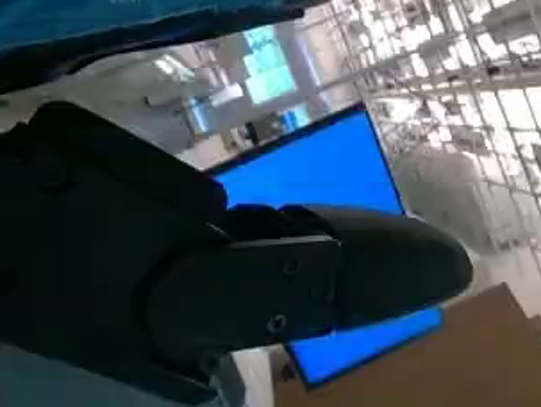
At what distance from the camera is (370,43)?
5840 mm

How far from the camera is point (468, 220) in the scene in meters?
6.27

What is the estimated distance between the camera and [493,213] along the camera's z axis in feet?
20.30

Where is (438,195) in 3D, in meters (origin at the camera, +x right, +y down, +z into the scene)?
(1.509, -0.074, 6.196)

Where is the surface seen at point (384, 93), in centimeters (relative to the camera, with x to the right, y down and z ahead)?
(99.5, -95.4, 596.4)

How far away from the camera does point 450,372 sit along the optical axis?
3.77 metres

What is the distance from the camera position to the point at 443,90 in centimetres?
592.7

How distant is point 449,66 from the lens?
19.184 feet

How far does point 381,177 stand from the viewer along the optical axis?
1360 millimetres

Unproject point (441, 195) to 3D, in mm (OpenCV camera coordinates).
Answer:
(1544, -74, 6203)

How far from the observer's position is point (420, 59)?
19.418ft

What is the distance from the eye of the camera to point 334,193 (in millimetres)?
1354
